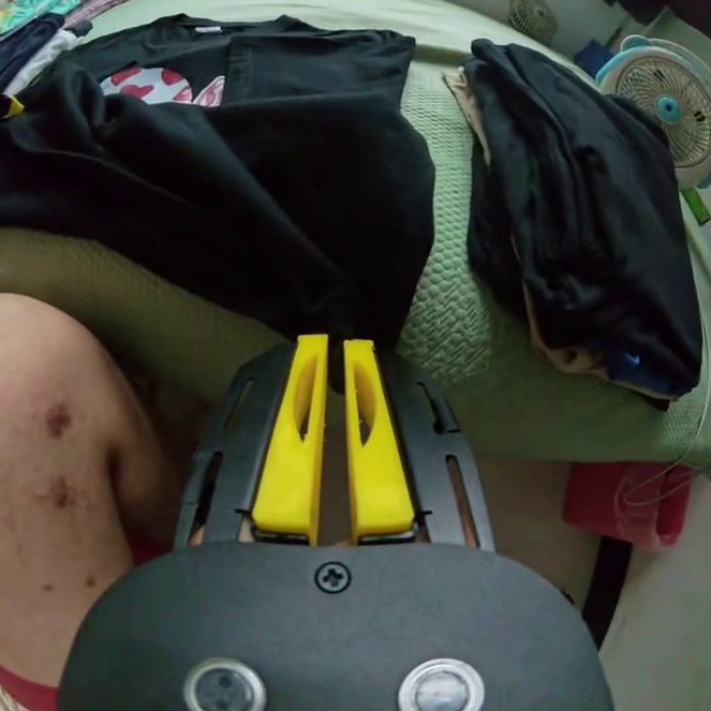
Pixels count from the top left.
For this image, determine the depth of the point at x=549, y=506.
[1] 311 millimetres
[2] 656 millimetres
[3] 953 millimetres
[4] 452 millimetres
[2]
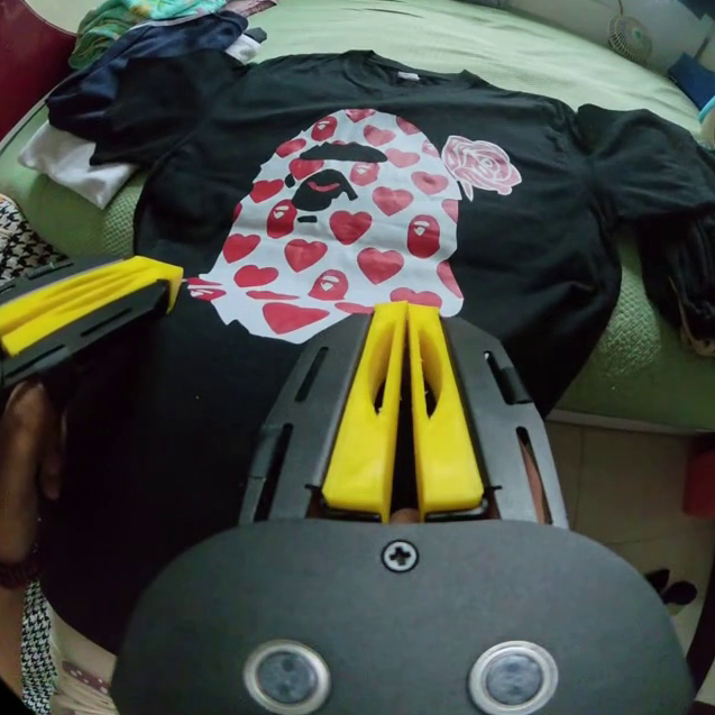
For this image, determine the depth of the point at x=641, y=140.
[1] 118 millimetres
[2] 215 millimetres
[2]
